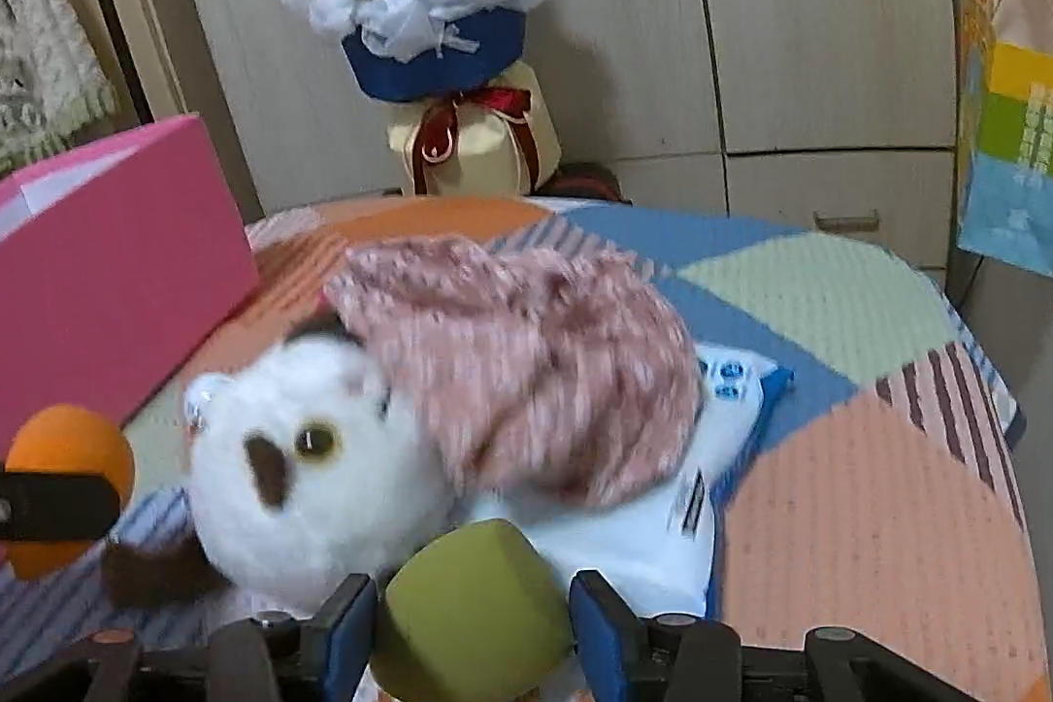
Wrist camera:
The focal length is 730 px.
Locate a pink floral cloth and estimate the distance from the camera (centimetres).

(520, 364), 17.0 cm

Point to a white plush.

(314, 510)

What's the actual width across the green sponge?

roughly 4.0 cm

Point to a blue-and-white packet, then give the depth in centimetres.

(713, 441), 20.1 cm

